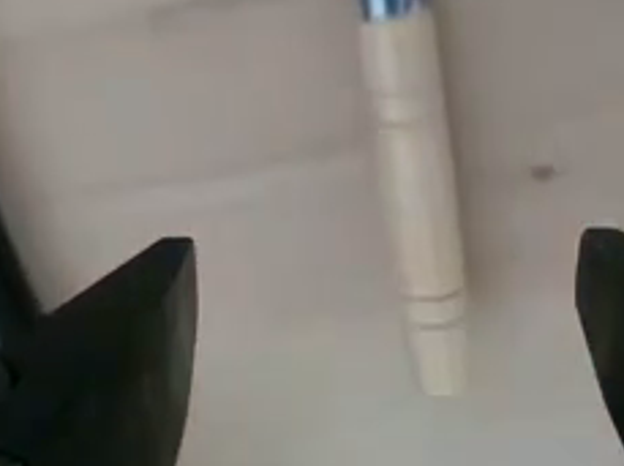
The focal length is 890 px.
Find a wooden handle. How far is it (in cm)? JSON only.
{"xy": [404, 74], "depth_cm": 20.6}
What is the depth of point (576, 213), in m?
0.216
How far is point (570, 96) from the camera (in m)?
0.205
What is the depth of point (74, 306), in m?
0.084
